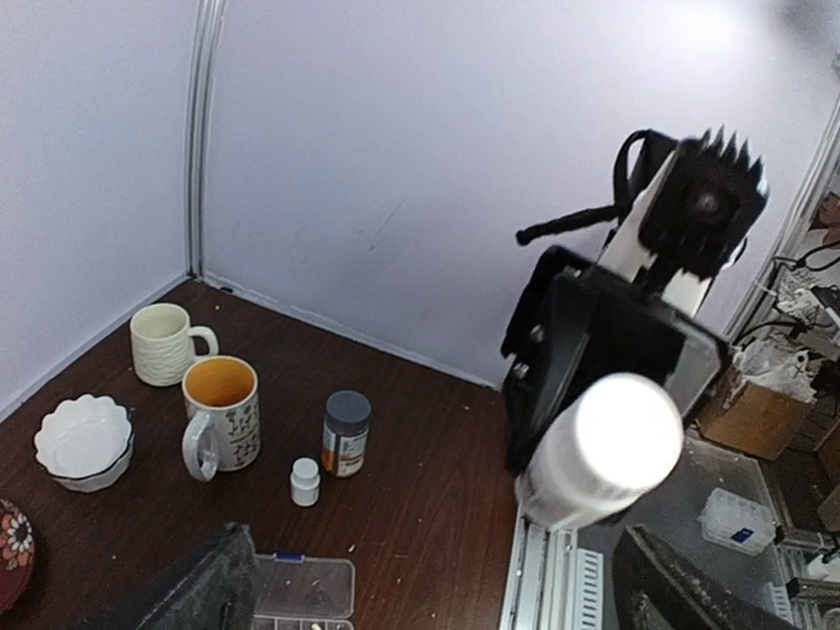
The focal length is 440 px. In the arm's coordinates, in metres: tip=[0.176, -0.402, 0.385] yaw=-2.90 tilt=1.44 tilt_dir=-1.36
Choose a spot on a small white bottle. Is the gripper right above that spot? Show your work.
Small white bottle: pixel (305, 478)
Going straight down, the gripper lands: below the image
Offset right in the image ≈ -0.079 m
Offset up in the image ≈ 0.243 m
Image right, in the arm's axes = (cos(yaw), sin(yaw)) = (cos(-2.90), sin(-2.90)) = (-0.971, -0.239)
Image up, in the arm's axes = (-sin(yaw), cos(yaw)) = (0.239, -0.971)
Move = offset right * image right + offset up * image up = -0.079 * (-0.971, -0.239) + 0.243 * (0.239, -0.971) = (0.135, -0.217) m
Target = tip + move = (0.176, -0.402) + (0.135, -0.217) = (0.311, -0.619) m
Distance to move = sqrt(0.135^2 + (-0.217)^2) = 0.256 m
Lined up (within 0.02 m)? 0.256 >= 0.02, so no
